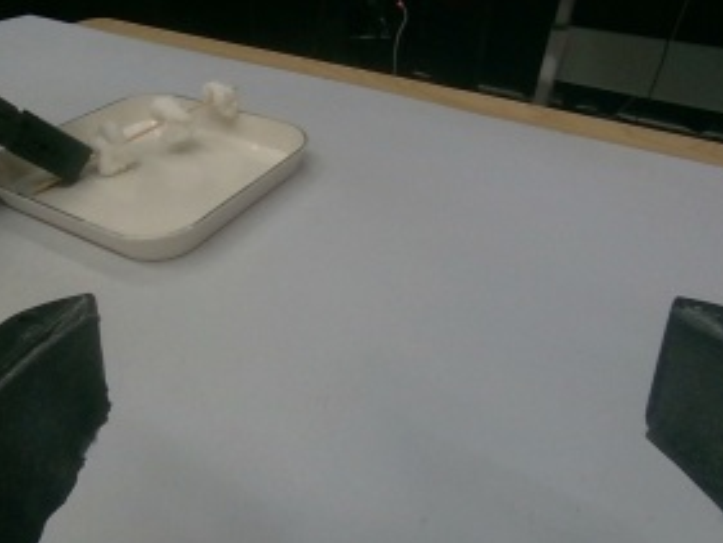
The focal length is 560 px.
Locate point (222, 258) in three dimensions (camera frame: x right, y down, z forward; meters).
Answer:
(-0.069, -0.006, 0.274)

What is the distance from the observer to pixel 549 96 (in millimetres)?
1718

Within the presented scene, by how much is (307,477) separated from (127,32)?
2.047ft

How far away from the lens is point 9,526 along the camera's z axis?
6.1cm

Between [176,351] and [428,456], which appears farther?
[176,351]

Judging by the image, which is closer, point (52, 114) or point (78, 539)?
point (78, 539)

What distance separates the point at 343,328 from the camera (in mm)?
241

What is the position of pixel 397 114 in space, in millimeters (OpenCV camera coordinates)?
(26, -119, 431)

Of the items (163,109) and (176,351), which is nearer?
(176,351)

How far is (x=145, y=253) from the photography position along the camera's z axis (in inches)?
10.23

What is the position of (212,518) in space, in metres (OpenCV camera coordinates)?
(-0.046, 0.077, 0.169)

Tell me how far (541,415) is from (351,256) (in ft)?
0.387

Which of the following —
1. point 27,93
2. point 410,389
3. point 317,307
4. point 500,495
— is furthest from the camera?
point 27,93

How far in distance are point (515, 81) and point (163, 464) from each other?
176.8 centimetres

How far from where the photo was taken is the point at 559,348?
239 mm

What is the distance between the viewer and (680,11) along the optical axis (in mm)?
1500

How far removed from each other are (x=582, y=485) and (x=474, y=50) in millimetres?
1744

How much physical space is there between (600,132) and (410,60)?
5.038ft

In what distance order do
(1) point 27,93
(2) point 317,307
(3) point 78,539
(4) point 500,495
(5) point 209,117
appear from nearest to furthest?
(3) point 78,539, (4) point 500,495, (2) point 317,307, (5) point 209,117, (1) point 27,93

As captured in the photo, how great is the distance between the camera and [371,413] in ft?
0.674

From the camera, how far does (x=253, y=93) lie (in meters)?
0.450

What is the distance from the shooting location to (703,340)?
0.269ft

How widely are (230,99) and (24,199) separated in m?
0.150
